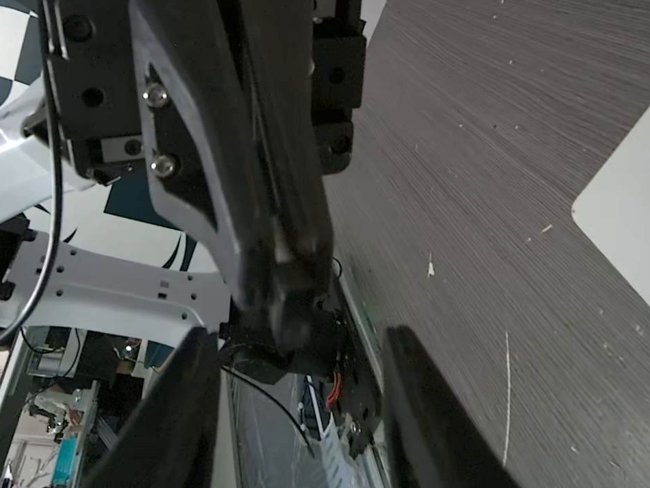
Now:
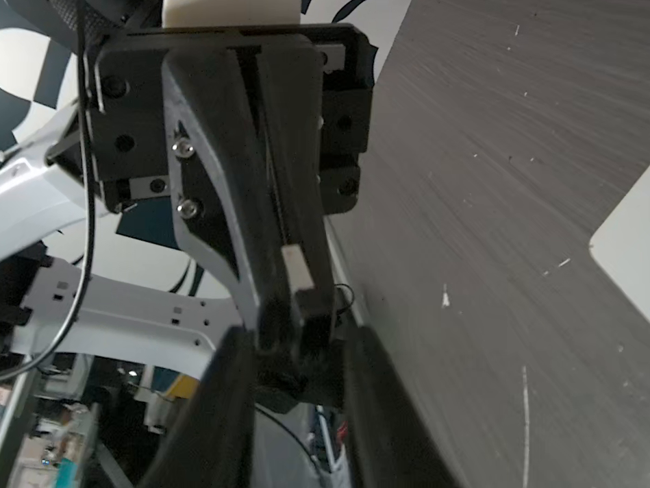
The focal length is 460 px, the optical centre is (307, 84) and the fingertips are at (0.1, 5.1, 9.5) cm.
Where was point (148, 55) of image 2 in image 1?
out of view
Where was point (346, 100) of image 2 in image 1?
[338, 50]
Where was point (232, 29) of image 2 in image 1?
out of view
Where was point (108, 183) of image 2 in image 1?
[77, 143]
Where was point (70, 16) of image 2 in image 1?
out of view
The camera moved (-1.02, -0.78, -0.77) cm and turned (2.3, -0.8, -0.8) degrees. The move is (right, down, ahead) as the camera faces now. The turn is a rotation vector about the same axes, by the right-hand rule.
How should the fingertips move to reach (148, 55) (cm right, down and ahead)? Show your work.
In image 1: out of view, so can't triangulate
Depth by eye ~ 14.0 cm
Right of the camera = (x - centre x) * depth / focal length = (148 - 307) * 14.0 / 460 = -4.8 cm
Down from the camera = (y - centre y) * depth / focal length = (55 - 84) * 14.0 / 460 = -0.9 cm
From the fingertips = (right, down, depth) - fingertips = (-4.8, -0.9, 14.0) - (0.1, 5.1, 9.5) = (-4.9, -6.0, 4.5) cm
Between the fingers? no
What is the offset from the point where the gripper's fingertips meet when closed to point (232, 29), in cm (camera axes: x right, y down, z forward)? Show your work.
In image 1: out of view, so can't triangulate
Depth by eye ~ 16.1 cm
Right of the camera = (x - centre x) * depth / focal length = (232 - 307) * 16.1 / 460 = -2.6 cm
Down from the camera = (y - centre y) * depth / focal length = (29 - 84) * 16.1 / 460 = -1.9 cm
From the fingertips = (right, down, depth) - fingertips = (-2.6, -1.9, 16.1) - (0.1, 5.1, 9.5) = (-2.7, -7.0, 6.6) cm
Between the fingers? no
